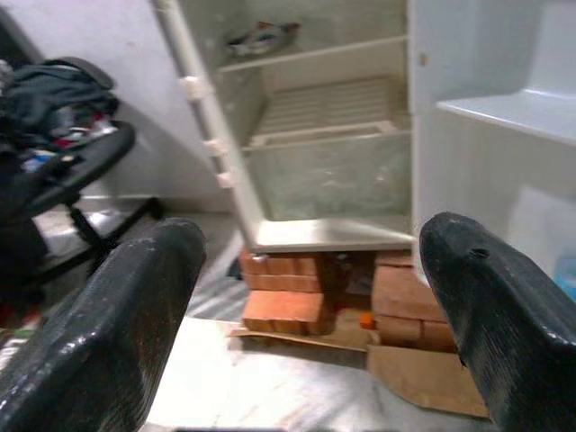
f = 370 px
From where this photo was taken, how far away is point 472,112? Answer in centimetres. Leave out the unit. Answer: 43.7
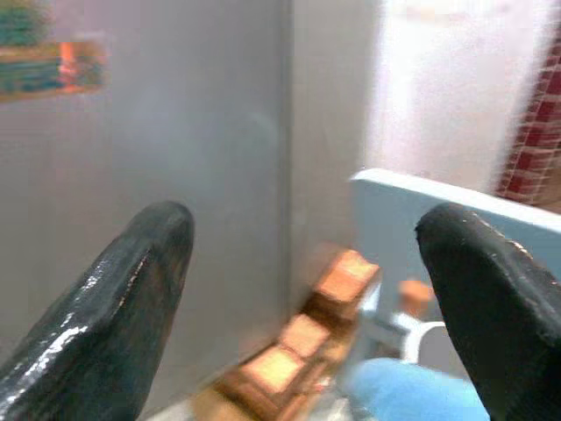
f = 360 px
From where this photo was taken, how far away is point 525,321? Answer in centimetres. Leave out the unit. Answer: 6.1
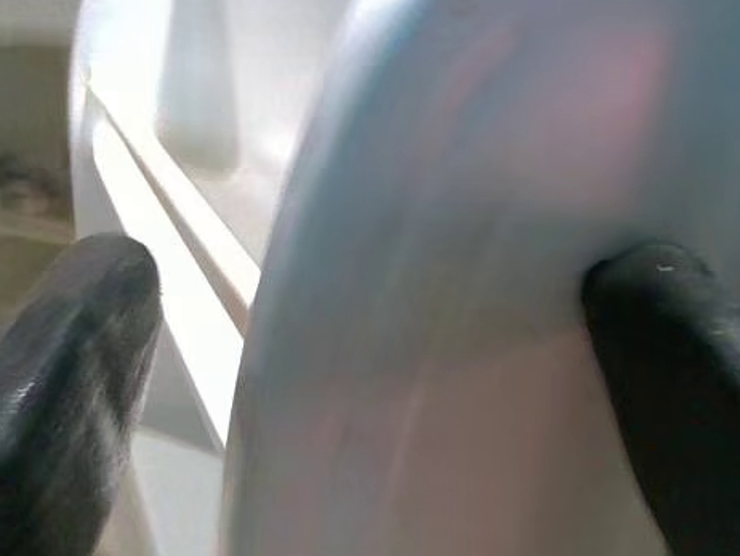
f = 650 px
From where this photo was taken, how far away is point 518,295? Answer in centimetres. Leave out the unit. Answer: 9.5
